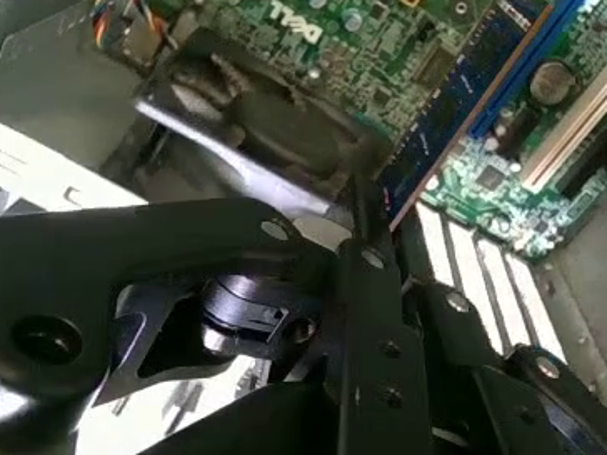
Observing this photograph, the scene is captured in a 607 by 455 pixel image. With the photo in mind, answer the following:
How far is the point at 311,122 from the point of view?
0.821ft

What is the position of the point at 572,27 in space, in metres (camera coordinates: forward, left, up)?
(0.301, -0.126, 0.093)

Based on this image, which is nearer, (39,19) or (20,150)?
(20,150)

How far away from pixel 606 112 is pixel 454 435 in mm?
261

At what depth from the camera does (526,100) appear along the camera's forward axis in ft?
1.047

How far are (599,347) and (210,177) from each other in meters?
0.200

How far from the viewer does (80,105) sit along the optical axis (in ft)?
0.695

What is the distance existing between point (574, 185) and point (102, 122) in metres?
0.233

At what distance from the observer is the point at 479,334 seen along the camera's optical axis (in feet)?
0.383

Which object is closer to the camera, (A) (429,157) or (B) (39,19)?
(A) (429,157)

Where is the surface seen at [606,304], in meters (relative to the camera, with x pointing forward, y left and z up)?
(0.302, -0.144, -0.036)

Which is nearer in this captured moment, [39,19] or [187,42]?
[39,19]

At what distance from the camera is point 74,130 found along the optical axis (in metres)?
0.195

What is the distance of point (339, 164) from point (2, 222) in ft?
0.535

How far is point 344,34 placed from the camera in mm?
312

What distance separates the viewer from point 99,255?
8.8cm

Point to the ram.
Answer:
[482,70]

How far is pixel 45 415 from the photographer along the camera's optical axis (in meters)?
0.067
